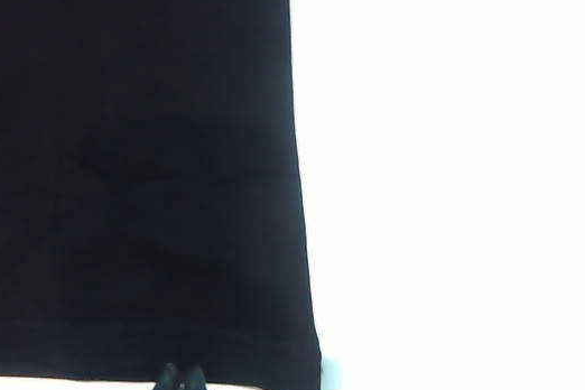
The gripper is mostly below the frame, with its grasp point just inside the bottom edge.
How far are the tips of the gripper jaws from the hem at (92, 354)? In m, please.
around 0.142 meters

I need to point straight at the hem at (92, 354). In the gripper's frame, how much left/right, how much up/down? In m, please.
left by 0.054 meters / down by 0.096 meters

